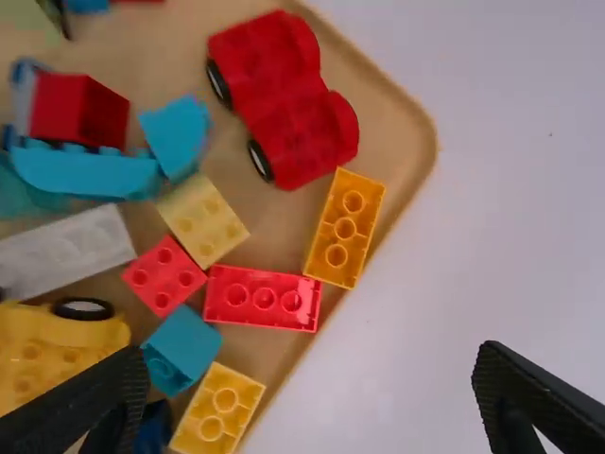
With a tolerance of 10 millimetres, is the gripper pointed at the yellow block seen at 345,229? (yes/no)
no

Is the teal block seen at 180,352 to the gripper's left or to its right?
It's left for the teal block seen at 180,352.

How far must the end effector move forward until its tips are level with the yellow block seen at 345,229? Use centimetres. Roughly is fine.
About 12 centimetres along the axis.

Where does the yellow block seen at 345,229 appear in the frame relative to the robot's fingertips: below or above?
The yellow block seen at 345,229 appears above the robot's fingertips in the frame.

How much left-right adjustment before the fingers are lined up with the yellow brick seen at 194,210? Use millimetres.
Should be 62 millimetres left.

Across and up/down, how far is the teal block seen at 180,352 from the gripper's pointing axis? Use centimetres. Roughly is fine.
Move 7 centimetres left and 6 centimetres down.

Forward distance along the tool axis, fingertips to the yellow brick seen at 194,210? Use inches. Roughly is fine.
4 inches in the pointing direction.

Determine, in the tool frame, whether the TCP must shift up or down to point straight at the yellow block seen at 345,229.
It's down.

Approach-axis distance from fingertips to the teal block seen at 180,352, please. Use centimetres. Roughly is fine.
About 7 centimetres.

